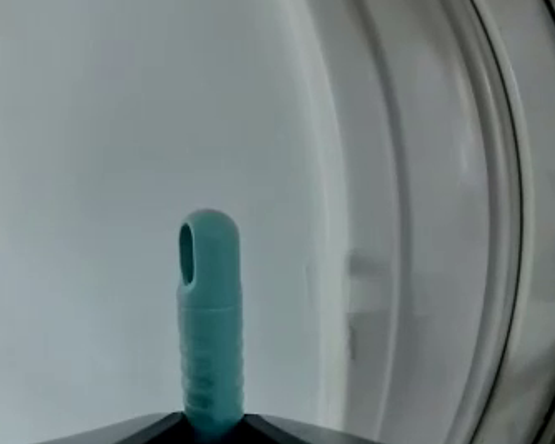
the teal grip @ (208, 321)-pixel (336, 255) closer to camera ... the teal grip @ (208, 321)
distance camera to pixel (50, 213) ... 0.153 meters
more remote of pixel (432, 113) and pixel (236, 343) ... pixel (432, 113)
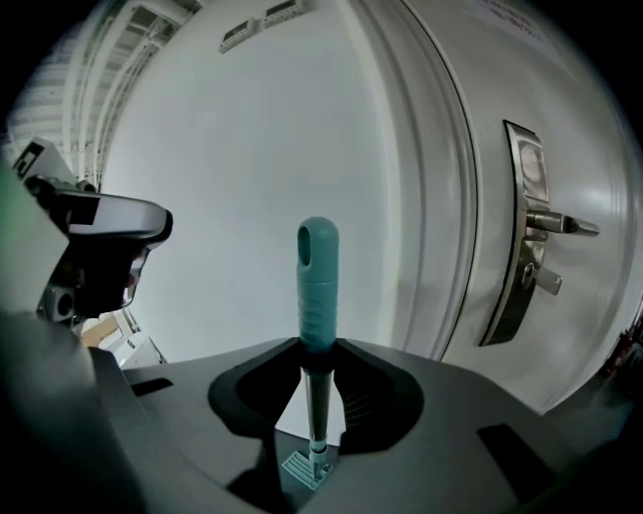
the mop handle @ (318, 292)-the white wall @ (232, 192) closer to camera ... the mop handle
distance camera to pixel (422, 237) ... 0.135 meters
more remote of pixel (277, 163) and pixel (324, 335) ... pixel (277, 163)
